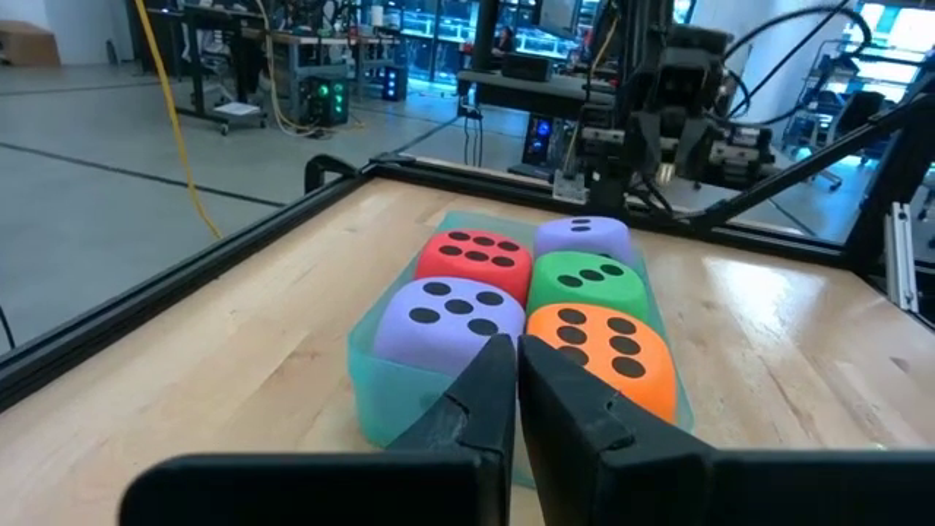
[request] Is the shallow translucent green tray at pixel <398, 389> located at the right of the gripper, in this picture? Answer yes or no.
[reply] no
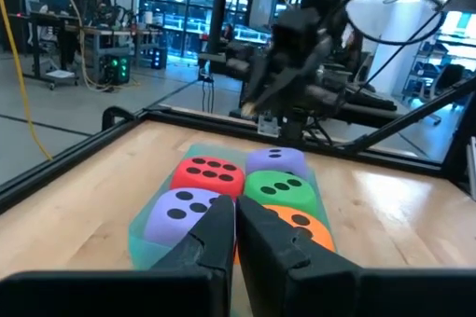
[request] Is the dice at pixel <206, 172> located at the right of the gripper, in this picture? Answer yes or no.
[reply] no
